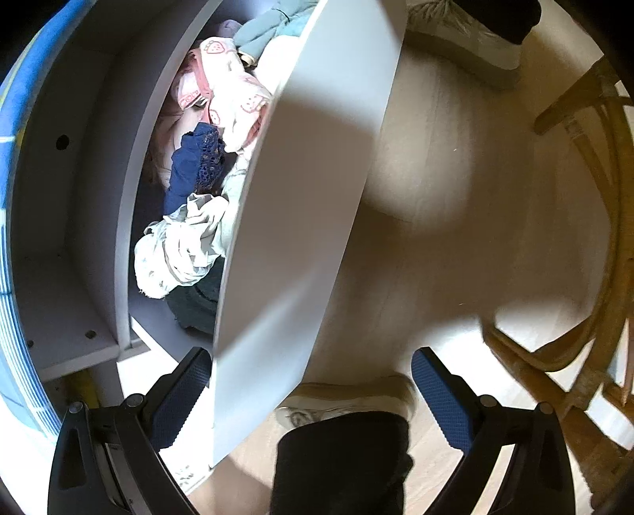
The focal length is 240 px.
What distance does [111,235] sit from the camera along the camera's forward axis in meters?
0.20

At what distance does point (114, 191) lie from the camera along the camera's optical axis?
0.19 meters

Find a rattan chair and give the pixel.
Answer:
[621,237]

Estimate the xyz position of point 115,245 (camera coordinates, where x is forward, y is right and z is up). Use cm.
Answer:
(19.9, -21.3, 3.2)

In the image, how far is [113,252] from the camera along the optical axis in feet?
0.66

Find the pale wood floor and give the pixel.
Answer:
(455, 197)

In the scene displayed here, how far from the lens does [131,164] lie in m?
0.18

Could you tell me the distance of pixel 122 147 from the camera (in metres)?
0.18

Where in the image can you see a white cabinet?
(79,221)

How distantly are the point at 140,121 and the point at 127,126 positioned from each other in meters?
0.04

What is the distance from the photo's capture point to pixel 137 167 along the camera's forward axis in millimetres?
190

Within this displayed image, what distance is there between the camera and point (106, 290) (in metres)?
0.22

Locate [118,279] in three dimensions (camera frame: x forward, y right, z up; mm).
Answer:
(214, -221, -6)

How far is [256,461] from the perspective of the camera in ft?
1.85

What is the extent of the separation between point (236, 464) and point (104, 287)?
2.402 feet
